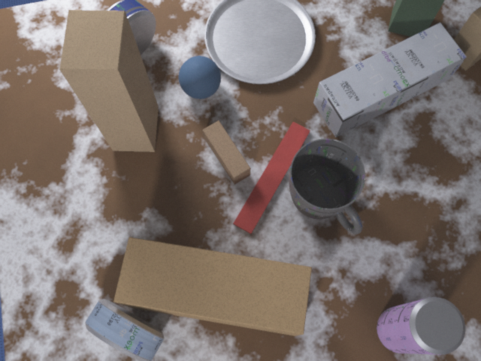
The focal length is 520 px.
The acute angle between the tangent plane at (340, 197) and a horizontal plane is 0 degrees.
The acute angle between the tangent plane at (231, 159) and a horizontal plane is 0 degrees.
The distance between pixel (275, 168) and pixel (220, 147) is 7.7 centimetres.
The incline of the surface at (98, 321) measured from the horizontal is 33 degrees.
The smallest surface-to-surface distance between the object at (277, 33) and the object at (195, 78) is 1.1 centimetres.
